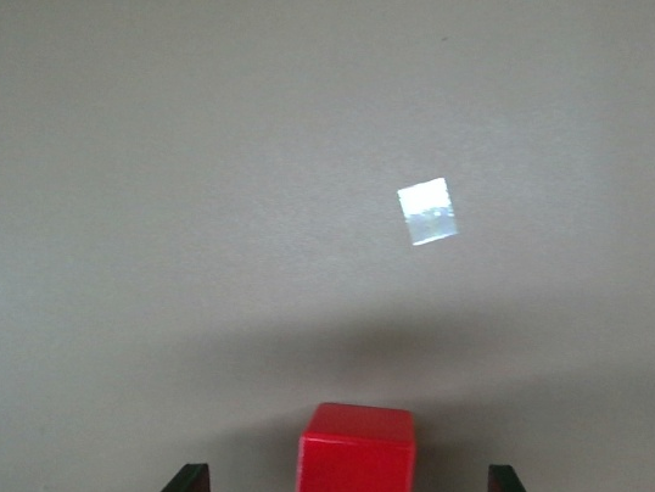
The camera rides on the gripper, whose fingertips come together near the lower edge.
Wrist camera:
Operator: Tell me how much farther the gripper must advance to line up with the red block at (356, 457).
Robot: 3.6 centimeters more.
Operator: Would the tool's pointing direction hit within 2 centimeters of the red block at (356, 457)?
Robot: Yes
